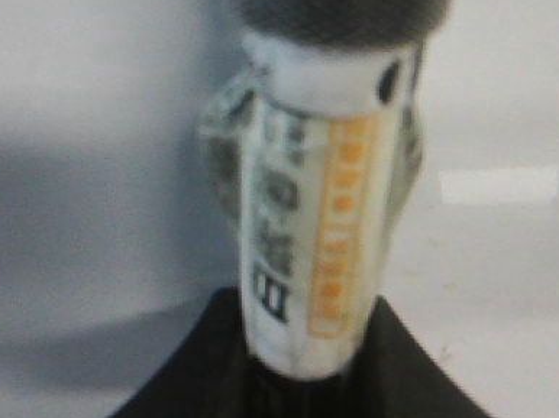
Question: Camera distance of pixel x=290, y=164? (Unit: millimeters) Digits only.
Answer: 85

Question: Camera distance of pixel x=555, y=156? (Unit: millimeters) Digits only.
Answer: 121

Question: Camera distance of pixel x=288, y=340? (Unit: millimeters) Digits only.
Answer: 96

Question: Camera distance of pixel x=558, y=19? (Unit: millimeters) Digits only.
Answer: 107

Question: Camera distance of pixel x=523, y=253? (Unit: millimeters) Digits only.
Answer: 131

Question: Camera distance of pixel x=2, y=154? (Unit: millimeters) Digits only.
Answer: 105

